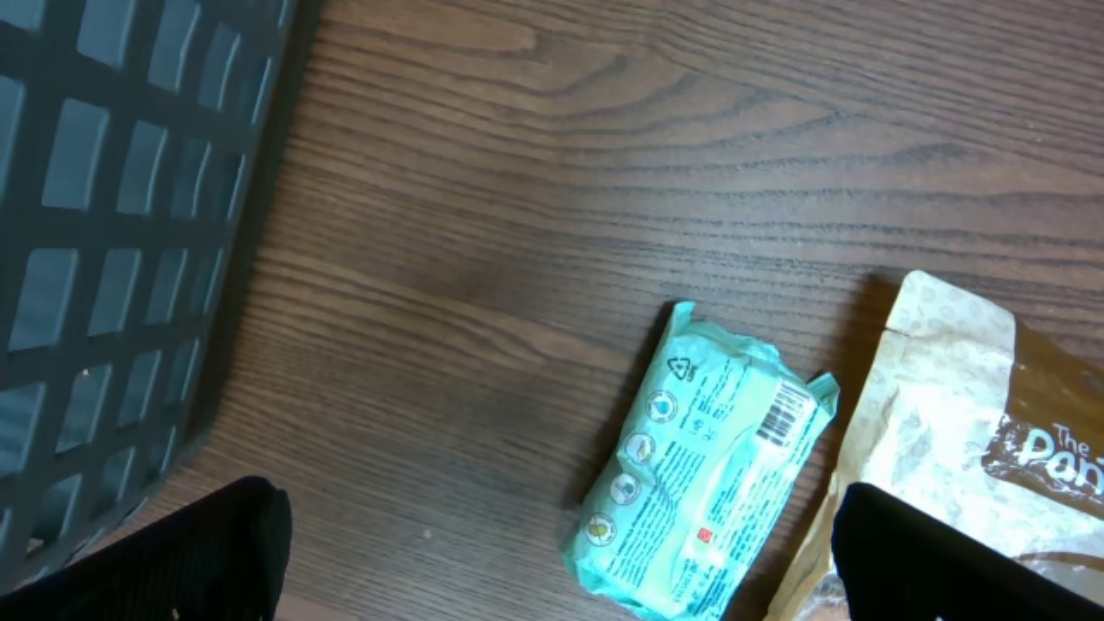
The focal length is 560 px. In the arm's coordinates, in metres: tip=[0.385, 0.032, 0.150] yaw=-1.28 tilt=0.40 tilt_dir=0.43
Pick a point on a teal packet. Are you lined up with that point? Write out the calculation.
Teal packet: pixel (683, 502)
Where the gripper would land: (572, 367)
Gap right in the picture ≈ 0.046 m
Gap up in the picture ≈ -0.051 m
Picture right, in the arm's axes = (cos(yaw), sin(yaw)) = (cos(-1.28), sin(-1.28)) = (0.287, -0.958)
Picture up, in the arm's axes = (-sin(yaw), cos(yaw)) = (0.958, 0.287)
Move = gap right × picture right + gap up × picture up = 0.046 × (0.287, -0.958) + (-0.051) × (0.958, 0.287) = (-0.036, -0.059) m
Target = tip + move = (0.385, 0.032) + (-0.036, -0.059) = (0.349, -0.027) m
Distance to move = √((-0.036)² + (-0.059)²) = 0.069 m
Lined up (within 0.02 m)? 0.069 ≥ 0.02, so no
